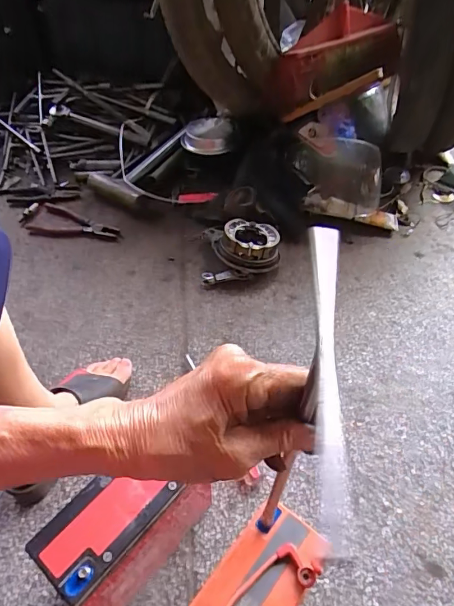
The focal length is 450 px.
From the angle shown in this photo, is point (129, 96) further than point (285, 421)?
Yes

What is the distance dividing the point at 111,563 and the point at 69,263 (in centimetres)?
63.9

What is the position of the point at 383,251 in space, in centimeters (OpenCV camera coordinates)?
(33.7, -11.0, 96.6)

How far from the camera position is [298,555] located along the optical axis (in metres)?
0.420

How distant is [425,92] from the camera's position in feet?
3.089

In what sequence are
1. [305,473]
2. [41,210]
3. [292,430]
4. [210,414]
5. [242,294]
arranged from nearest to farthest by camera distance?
1. [210,414]
2. [292,430]
3. [305,473]
4. [242,294]
5. [41,210]

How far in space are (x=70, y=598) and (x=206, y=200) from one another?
2.748ft

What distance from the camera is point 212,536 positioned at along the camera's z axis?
59.0 cm

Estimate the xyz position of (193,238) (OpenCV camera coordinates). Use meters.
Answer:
(-0.070, -0.136, 0.953)

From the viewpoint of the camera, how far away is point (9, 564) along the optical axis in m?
0.568

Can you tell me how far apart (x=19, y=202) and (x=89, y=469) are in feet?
3.127

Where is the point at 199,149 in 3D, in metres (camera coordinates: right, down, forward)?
(-0.066, -0.367, 1.073)

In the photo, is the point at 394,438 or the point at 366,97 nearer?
the point at 394,438

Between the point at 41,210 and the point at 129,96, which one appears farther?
the point at 129,96

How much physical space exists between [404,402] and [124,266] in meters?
0.575

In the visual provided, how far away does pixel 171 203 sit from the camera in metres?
1.041

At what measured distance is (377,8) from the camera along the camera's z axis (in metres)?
1.228

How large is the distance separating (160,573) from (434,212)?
951 mm

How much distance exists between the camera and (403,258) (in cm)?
95.4

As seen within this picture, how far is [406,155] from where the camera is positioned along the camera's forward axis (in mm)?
1183

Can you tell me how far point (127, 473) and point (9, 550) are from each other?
1.491ft

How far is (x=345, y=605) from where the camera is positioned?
0.543m

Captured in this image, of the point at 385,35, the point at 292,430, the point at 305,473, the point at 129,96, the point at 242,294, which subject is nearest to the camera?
the point at 292,430
